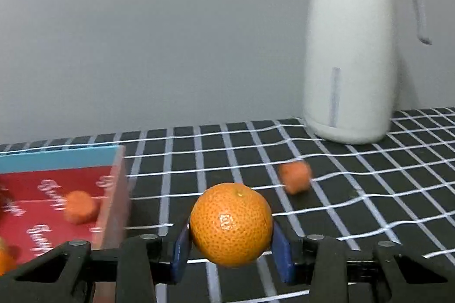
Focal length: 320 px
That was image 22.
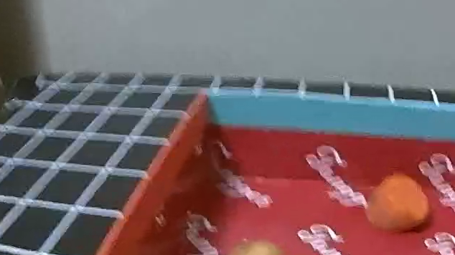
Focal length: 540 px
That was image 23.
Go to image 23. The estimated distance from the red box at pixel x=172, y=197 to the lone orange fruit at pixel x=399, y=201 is 11.8 cm.
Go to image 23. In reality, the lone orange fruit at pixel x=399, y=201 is 3.5 cm wide.
